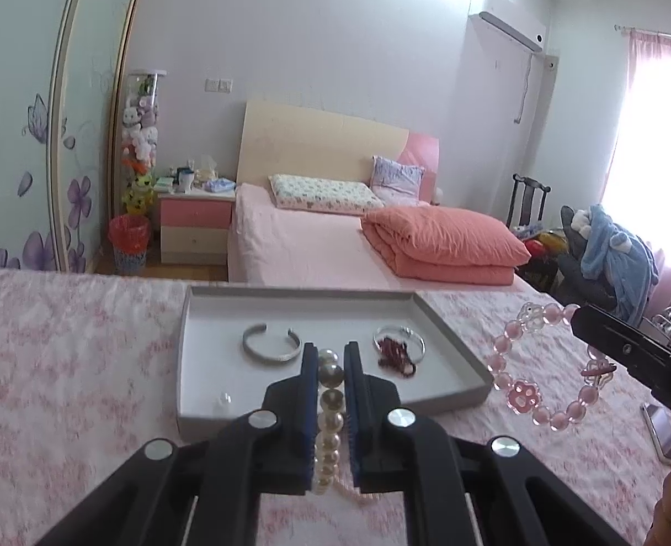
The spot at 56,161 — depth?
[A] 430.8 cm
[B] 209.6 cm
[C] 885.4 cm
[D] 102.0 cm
[D] 102.0 cm
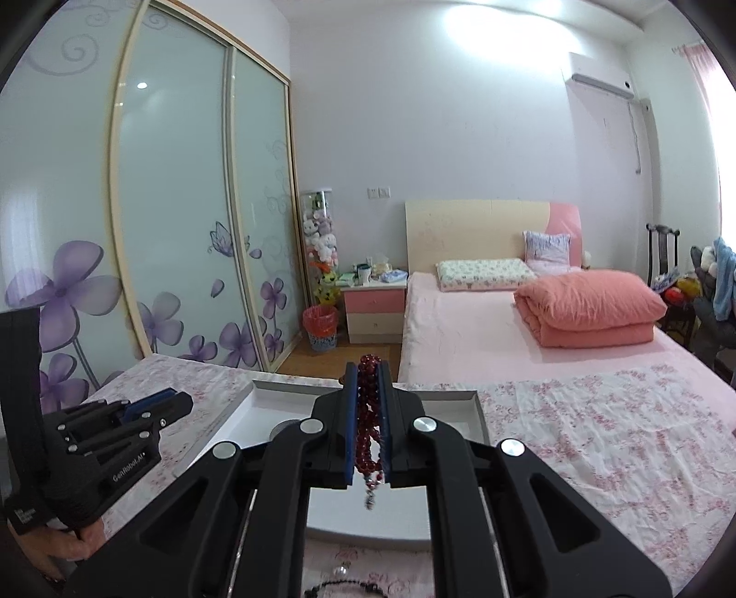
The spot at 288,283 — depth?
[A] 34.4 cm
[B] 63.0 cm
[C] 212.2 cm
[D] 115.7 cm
[C] 212.2 cm
